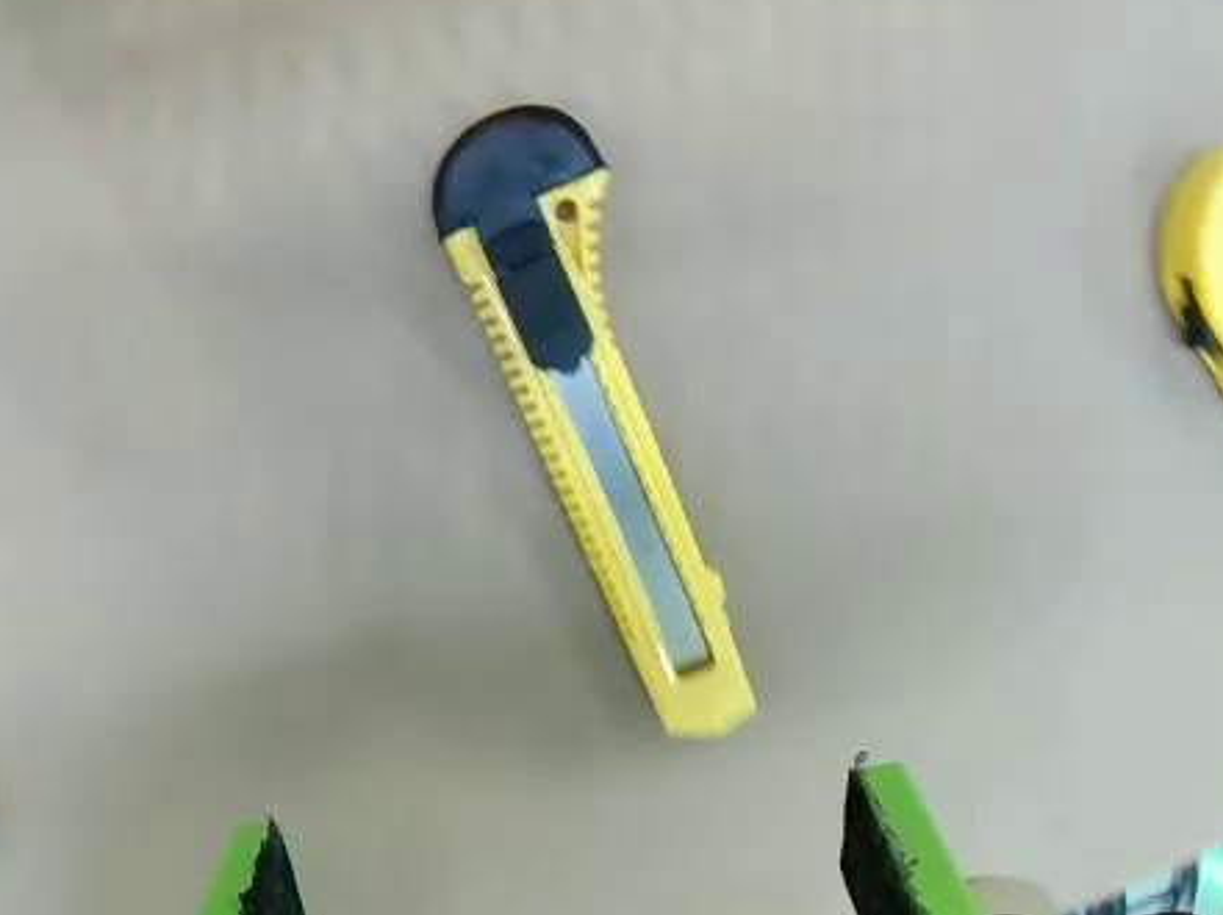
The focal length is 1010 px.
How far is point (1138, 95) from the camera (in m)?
0.20
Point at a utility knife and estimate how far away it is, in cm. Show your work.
Pixel: (594, 503)
Edges: (496, 110), (672, 735)
Size in pixels = √((672 - 496)² + (735 - 110)²) = 649 px
True size ≈ 14.5 cm
Distance = focal length × true size / size in pixels = 1010 × 14.5 / 649 = 22.6 cm
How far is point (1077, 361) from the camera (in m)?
0.22
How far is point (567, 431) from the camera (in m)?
0.21
